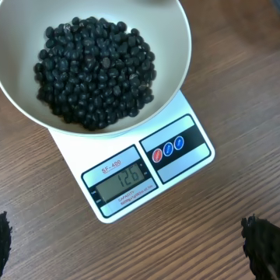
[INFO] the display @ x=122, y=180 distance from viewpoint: 0.28 metres
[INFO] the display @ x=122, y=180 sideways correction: left 0.01 metres
